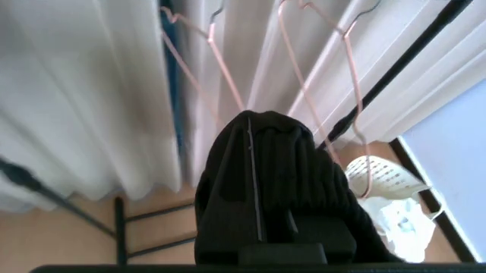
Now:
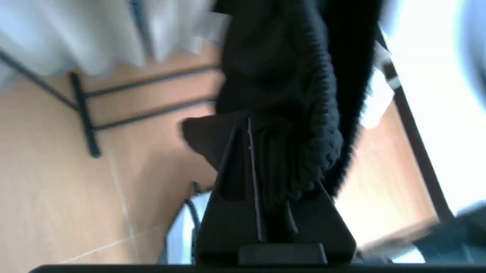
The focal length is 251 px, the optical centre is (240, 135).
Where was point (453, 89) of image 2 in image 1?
out of view
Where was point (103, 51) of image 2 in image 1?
[148, 181]
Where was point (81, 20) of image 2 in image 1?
[136, 162]
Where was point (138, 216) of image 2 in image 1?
out of view
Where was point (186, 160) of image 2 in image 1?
out of view
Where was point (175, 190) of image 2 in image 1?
out of view
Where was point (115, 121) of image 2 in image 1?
[148, 247]
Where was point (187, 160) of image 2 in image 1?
out of view
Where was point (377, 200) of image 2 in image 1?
out of view
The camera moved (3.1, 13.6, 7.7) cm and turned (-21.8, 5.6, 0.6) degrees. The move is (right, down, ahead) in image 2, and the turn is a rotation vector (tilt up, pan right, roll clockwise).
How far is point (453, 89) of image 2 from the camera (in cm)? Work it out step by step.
Same point in image 1: out of view, so can't triangulate
Depth by eye ≈ 124.1 cm
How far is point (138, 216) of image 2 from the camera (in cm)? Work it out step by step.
Same point in image 1: out of view, so can't triangulate
Depth by eye ≈ 105.7 cm
